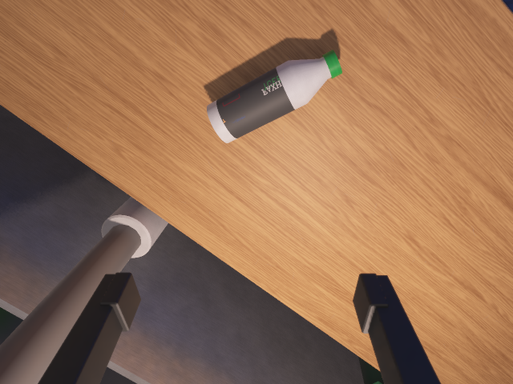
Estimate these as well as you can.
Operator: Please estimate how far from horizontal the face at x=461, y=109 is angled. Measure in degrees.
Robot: 0°
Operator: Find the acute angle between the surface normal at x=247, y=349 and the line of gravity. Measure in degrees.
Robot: 90°
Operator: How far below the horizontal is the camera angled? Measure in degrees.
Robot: 64°
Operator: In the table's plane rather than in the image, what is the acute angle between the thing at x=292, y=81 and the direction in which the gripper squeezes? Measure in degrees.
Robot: 27°
